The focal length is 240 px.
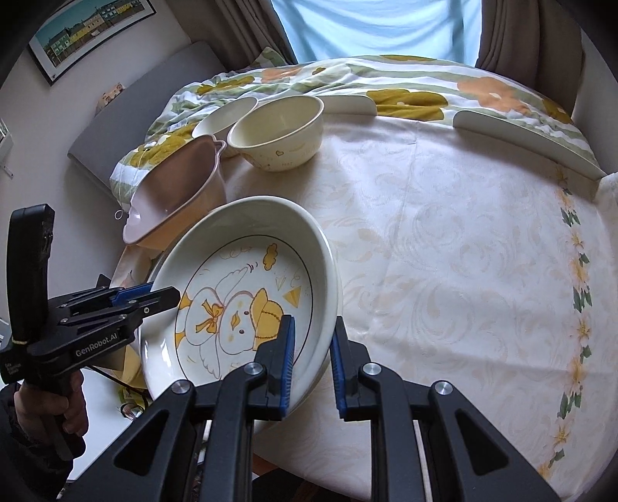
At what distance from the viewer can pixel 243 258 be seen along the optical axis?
0.180 m

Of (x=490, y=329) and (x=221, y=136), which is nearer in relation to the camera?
(x=490, y=329)

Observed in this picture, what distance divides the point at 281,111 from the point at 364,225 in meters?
0.194

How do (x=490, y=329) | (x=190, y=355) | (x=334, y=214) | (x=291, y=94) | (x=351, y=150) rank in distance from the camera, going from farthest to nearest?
1. (x=291, y=94)
2. (x=351, y=150)
3. (x=334, y=214)
4. (x=190, y=355)
5. (x=490, y=329)

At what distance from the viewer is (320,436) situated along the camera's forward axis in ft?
0.449

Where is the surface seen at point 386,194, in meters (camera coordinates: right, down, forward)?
(0.074, -0.066, 0.213)

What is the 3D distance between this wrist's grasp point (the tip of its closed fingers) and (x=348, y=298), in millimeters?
58

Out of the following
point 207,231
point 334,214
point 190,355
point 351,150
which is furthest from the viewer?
point 351,150

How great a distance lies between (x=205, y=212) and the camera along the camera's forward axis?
22.7 centimetres

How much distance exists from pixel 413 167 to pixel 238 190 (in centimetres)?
20.6

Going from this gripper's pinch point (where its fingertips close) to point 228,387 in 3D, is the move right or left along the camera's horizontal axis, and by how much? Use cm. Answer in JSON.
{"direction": "left", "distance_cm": 2.8}

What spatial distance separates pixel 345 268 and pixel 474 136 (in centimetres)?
24.5

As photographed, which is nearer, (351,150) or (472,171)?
(472,171)

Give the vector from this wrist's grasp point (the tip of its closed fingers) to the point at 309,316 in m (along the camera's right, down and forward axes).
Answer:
(-0.001, -0.004, 0.011)

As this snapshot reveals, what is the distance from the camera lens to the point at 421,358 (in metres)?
0.144

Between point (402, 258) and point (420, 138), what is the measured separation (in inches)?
6.60

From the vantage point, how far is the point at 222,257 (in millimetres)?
189

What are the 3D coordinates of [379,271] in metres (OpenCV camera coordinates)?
(0.055, 0.007, 0.182)

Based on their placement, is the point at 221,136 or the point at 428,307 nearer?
the point at 428,307

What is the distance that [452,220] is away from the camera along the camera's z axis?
182 millimetres

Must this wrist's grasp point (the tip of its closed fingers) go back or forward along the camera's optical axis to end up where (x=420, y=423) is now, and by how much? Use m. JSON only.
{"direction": "back", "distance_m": 0.066}

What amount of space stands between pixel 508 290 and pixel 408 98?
69.9 centimetres

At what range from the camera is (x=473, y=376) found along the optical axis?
0.408 ft

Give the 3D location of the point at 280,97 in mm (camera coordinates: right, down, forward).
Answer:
(-111, -645, 749)

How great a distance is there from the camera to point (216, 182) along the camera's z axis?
0.715 feet

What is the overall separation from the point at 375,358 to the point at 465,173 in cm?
20.6

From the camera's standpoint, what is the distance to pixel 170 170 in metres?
0.295
